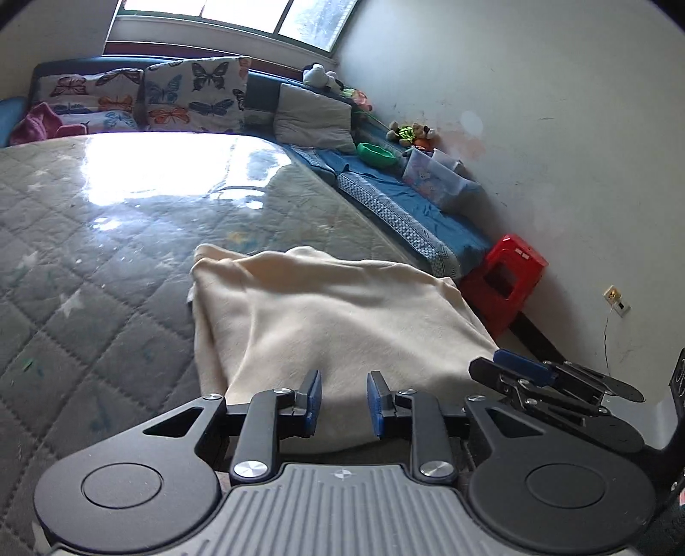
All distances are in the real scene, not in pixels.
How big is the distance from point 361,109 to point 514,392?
2.441 metres

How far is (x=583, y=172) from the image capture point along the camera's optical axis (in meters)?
1.286

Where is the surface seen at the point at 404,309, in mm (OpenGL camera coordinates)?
(54, -8, -274)

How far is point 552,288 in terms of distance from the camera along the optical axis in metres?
1.583

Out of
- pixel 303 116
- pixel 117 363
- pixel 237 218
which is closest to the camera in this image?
pixel 117 363

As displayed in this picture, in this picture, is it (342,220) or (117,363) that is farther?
(342,220)

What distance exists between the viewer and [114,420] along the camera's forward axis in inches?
5.11

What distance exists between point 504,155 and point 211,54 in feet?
6.687

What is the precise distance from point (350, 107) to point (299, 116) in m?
0.428

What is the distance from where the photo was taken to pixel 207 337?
0.183 meters

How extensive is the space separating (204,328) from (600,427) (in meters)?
0.258

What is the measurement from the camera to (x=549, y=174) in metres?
1.445

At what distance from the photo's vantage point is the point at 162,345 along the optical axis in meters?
0.177

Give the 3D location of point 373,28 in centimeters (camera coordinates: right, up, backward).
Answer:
(27.4, 236.2, -198.8)

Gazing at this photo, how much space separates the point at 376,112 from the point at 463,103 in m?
0.765

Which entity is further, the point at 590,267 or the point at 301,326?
the point at 590,267

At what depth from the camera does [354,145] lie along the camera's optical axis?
7.028 ft

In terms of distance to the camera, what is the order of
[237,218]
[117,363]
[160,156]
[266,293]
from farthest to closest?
1. [160,156]
2. [237,218]
3. [266,293]
4. [117,363]

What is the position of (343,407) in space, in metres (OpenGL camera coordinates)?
(0.001, -0.059, -0.166)

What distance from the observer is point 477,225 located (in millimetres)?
1864

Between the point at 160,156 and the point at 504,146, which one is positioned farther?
the point at 504,146

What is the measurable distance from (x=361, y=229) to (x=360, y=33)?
2870 mm

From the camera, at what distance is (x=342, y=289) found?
0.258 meters
